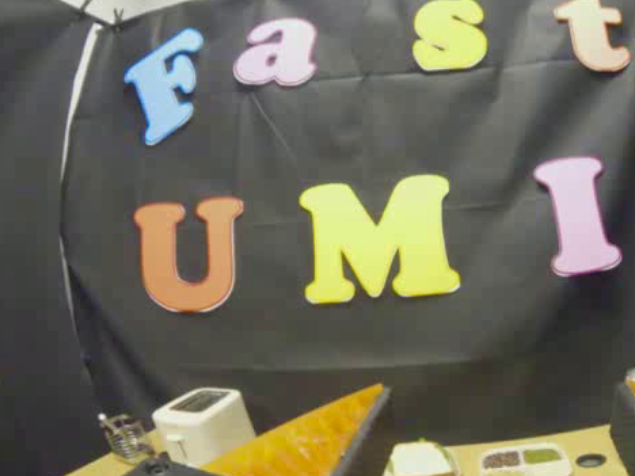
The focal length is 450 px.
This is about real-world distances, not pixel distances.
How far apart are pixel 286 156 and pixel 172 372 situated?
0.68m

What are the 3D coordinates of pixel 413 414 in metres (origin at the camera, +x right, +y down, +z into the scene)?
(0.186, 0.457, 0.915)

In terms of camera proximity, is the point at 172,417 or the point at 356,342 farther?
the point at 356,342

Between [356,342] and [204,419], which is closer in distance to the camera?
[204,419]

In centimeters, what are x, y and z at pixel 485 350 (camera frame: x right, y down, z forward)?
(35.3, 28.7, 88.6)

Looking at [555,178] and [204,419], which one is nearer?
[204,419]

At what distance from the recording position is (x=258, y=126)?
1125mm

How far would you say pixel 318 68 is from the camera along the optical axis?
1133 mm

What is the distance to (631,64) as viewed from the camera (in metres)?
0.86

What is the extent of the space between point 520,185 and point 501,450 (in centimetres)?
67.2

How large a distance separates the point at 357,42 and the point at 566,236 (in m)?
0.82

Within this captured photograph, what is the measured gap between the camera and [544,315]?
854 mm

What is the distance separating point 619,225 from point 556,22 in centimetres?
69.7

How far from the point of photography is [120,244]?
1105 mm

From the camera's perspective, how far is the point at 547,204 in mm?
897

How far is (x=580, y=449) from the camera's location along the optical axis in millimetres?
614

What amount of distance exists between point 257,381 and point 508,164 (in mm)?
850

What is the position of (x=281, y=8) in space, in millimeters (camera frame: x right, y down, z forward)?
(-179, -776, 1198)

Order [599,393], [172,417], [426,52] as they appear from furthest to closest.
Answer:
[426,52] > [599,393] > [172,417]

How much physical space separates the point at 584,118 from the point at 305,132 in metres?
0.71

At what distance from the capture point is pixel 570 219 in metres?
0.86

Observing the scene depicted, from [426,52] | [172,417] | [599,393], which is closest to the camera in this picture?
[172,417]

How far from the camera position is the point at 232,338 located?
1.05m
